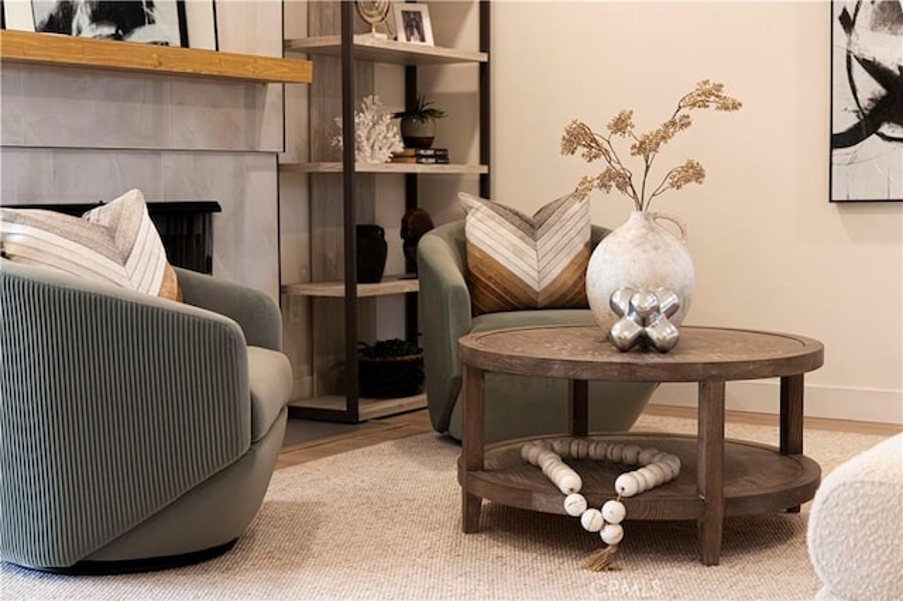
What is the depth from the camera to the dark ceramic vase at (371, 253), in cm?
518.8
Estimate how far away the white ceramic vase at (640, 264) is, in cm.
335.4
